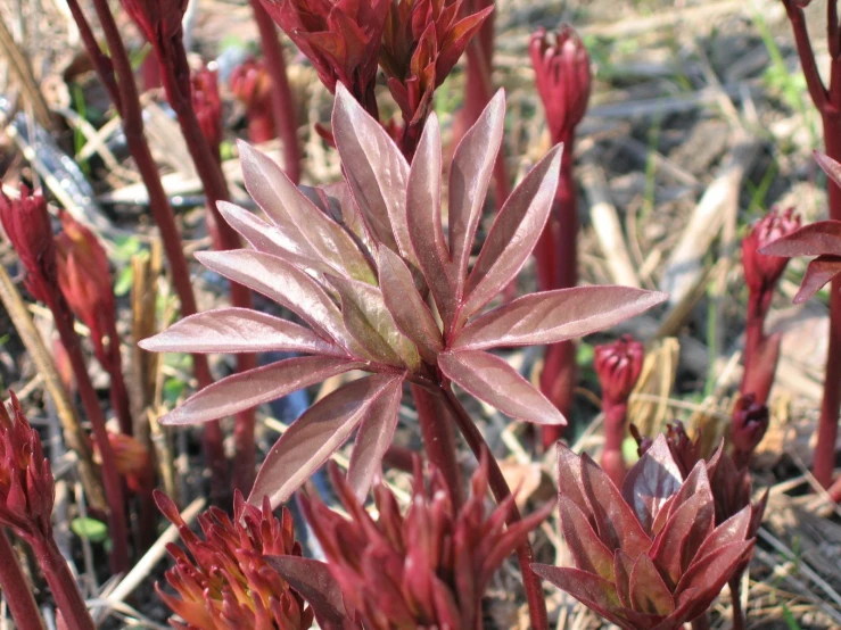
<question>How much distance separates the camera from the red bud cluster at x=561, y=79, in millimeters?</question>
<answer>525 millimeters</answer>
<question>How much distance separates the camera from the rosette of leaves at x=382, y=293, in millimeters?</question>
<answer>360 millimeters</answer>
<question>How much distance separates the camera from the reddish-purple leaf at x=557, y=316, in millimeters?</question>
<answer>367 millimeters</answer>
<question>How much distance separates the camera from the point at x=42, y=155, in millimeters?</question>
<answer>701 millimeters</answer>
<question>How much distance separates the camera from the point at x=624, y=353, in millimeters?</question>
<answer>494 millimeters</answer>
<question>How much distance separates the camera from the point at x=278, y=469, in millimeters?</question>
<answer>371 millimeters</answer>
